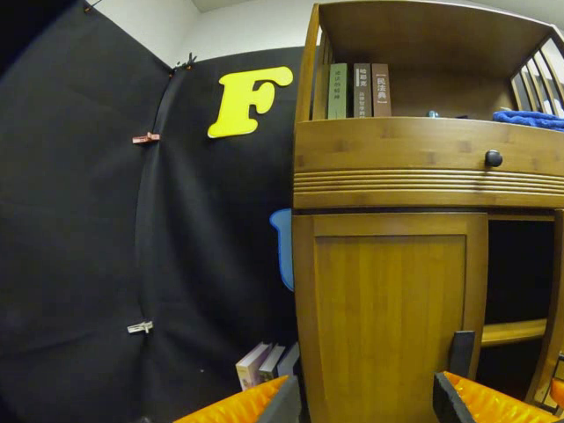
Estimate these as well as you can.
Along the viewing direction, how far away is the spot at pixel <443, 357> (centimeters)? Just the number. 31.6
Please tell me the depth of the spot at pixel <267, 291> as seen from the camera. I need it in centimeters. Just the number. 86.4
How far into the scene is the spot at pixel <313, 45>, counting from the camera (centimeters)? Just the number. 49.3
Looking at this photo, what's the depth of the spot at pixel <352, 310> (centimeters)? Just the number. 37.5
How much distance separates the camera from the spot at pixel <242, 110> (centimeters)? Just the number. 96.5
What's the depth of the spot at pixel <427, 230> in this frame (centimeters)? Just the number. 34.3
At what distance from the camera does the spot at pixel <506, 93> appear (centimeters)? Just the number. 63.0
